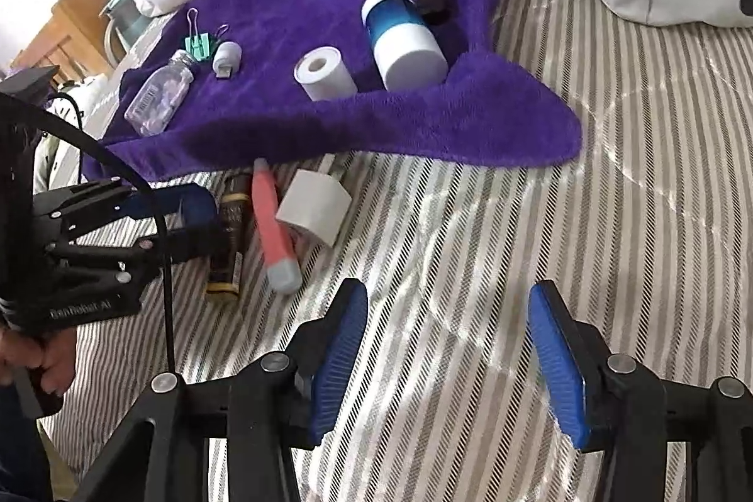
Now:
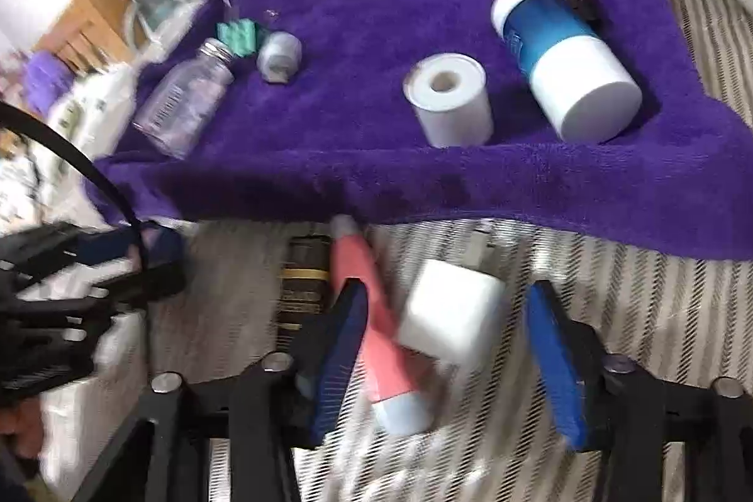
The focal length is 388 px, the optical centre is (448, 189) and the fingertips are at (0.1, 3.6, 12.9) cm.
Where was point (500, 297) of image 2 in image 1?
[336, 190]
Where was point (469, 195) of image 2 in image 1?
[327, 133]
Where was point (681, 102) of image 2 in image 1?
[464, 57]
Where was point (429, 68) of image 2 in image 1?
[310, 57]
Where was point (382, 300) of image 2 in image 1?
[275, 204]
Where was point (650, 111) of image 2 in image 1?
[454, 68]
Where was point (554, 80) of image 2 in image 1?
[382, 55]
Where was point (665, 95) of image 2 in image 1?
[460, 55]
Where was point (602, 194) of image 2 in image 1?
[404, 124]
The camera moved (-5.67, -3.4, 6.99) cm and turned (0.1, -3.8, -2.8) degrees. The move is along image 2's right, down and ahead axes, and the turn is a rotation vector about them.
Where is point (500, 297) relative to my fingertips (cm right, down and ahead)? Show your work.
Match in image 1: (336, 190)
Lens distortion: small
Without the rotation = (336, 190) rotated by (-0.1, 3.8, 2.8) degrees = (363, 186)
Shift in x = 363 - 500 = -137 px
Pixels from centre = 363 - 448 = -85 px
Depth = (focal length * move right - pixels from centre * move ahead) / shift = (388 * (-5.67) - (-85) * 6.99) / (-137) = (-2199.96 - (-594.15)) / (-137) = -1605.81 / (-137) = 11.7 cm
Right of the camera = (x - centre x) * depth / focal length = (500 - 448) * 11.7 / 388 = 1.6 cm
Down from the camera = (y - centre y) * depth / focal length = (297 - 189) * 11.7 / 388 = 3.3 cm
Offset = (right, down, depth) - fingertips = (1.6, 3.3, 11.7) - (0.1, 3.6, 12.9) = (1.5, -0.3, -1.2) cm
Would closing now pinch that exact spot? yes
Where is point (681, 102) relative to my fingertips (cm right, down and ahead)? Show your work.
Match in image 1: (464, 57)
Lens distortion: too large to triangulate
Estimated depth: about 11.4 cm
Right of the camera: about 8.0 cm
Down from the camera: about -3.0 cm
Offset = (right, down, depth) - fingertips = (8.0, -3.0, 11.4) - (0.1, 3.6, 12.9) = (7.9, -6.6, -1.5) cm
Would closing now pinch that exact spot? no
